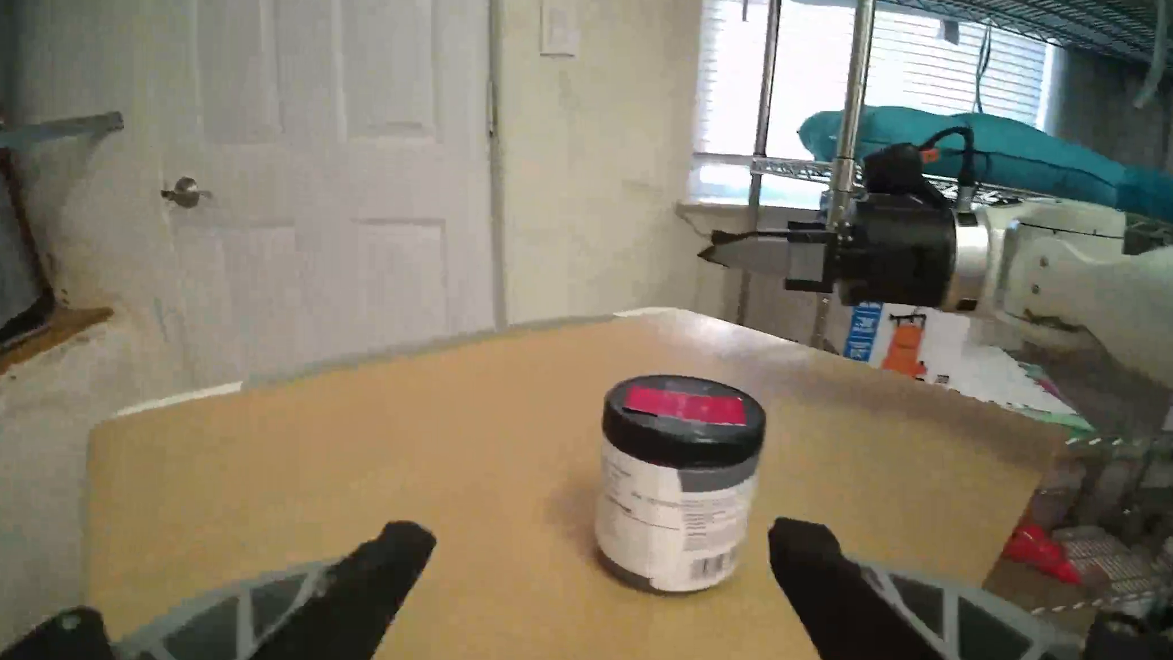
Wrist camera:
range to the jar @ <678, 495>: 22.3 cm
object width the jar @ <678, 495>: 6.6 cm
length of the jar @ <678, 495>: 9.9 cm
